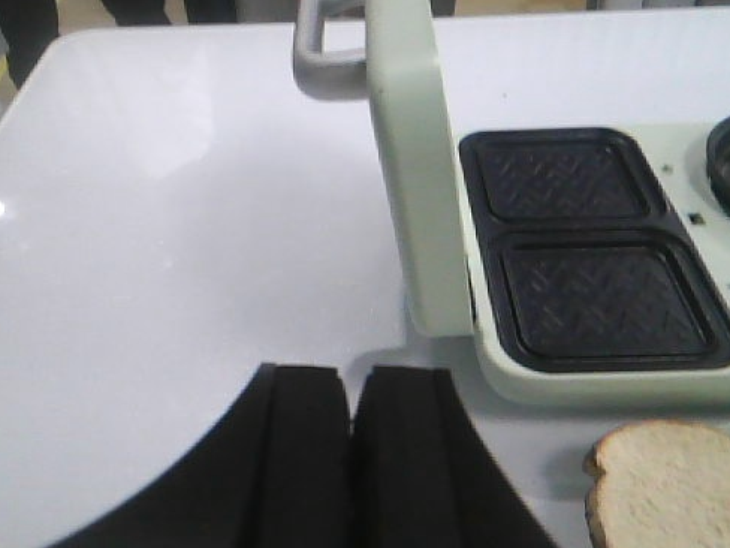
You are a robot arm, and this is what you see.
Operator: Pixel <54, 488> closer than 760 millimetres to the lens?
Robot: Yes
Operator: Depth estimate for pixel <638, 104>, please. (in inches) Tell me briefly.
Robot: Measured from the camera, pixel <638, 104> is 28.8 inches away.
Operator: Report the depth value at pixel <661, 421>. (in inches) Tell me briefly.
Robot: Pixel <661, 421> lies at roughly 16.2 inches from the camera.
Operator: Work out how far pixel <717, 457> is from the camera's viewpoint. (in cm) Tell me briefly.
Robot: The z-distance from the camera to pixel <717, 457> is 40.2 centimetres.
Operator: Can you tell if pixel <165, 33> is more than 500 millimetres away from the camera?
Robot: Yes
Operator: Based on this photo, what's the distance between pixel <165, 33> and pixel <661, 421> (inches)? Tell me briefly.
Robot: A string stretched from pixel <165, 33> to pixel <661, 421> would measure 28.6 inches.
